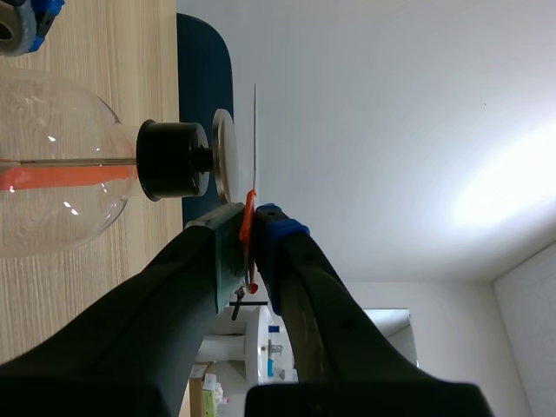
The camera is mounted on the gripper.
From the camera, the spot at pixel (501, 394) is more distant than the spot at pixel (71, 69) by one hundred ninety-six centimetres.
Measured from the camera, the spot at pixel (399, 109) is one hundred twenty-two centimetres away.
From the viewpoint of this photo, the spot at pixel (505, 280) is two hundred forty-three centimetres away.
The depth of the spot at pixel (331, 94) is one hundred seventeen centimetres.
The 3D distance between the spot at pixel (501, 394) and the spot at pixel (399, 109) comes to two hundred seventeen centimetres.
Comparing the spot at pixel (394, 27) and the spot at pixel (421, 221), the smaller distance from the camera belongs to the spot at pixel (394, 27).
The 3D distance between the spot at pixel (505, 280) and the spot at pixel (421, 221) comes to one hundred thirteen centimetres.
The real-world distance between the spot at pixel (331, 94) and the spot at pixel (71, 69) is approximately one hundred centimetres.
